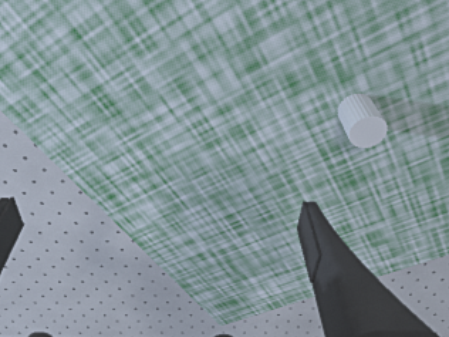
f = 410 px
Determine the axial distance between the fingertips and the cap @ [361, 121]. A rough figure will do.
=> 63 millimetres
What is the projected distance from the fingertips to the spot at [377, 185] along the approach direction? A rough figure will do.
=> 84 millimetres
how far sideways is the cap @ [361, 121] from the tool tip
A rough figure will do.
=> right by 83 millimetres
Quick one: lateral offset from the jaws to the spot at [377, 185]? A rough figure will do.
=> right by 111 millimetres
